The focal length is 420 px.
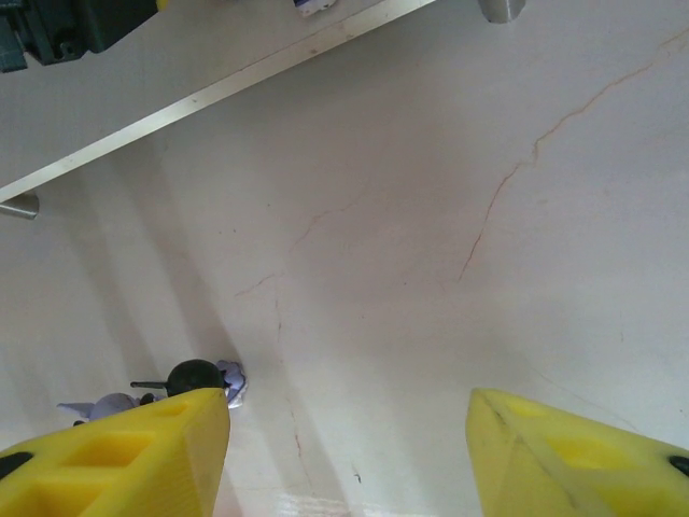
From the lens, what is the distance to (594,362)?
0.207 metres

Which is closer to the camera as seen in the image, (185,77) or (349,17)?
(349,17)

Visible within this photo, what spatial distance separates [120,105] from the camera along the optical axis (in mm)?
287

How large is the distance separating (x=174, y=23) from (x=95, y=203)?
0.631 ft

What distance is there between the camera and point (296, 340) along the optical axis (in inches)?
10.97

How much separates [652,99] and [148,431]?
0.851 ft

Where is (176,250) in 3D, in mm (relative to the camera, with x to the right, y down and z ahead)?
(-132, -6, 335)

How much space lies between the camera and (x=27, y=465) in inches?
2.40

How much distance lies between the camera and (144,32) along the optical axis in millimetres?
284

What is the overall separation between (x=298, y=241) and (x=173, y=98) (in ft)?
0.394

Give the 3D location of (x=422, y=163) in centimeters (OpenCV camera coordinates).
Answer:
(4.9, -5.8, 25.8)

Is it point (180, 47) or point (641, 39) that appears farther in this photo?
point (180, 47)

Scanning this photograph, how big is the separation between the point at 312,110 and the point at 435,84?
0.283ft

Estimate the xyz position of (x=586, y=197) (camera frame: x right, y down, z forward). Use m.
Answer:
(0.126, -0.032, 0.218)

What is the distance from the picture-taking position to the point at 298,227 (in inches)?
11.38

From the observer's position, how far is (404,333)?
249mm

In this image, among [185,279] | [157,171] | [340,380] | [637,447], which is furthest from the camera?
[157,171]

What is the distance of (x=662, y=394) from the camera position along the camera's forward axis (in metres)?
0.194

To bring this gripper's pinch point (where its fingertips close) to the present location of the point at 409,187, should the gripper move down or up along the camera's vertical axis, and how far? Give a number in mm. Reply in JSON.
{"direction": "up", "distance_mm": 77}

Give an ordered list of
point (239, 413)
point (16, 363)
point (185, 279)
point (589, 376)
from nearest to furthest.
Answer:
point (589, 376) < point (239, 413) < point (185, 279) < point (16, 363)

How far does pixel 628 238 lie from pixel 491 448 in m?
0.177

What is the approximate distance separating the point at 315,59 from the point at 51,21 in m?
0.168

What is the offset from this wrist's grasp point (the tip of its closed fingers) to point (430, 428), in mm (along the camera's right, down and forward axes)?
(48, 61, 142)

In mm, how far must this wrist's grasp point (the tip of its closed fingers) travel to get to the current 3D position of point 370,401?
167

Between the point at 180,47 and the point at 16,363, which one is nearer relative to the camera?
the point at 180,47

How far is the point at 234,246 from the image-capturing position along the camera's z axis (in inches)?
12.23

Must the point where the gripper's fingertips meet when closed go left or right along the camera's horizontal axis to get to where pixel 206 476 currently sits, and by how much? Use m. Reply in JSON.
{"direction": "left", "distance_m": 0.028}
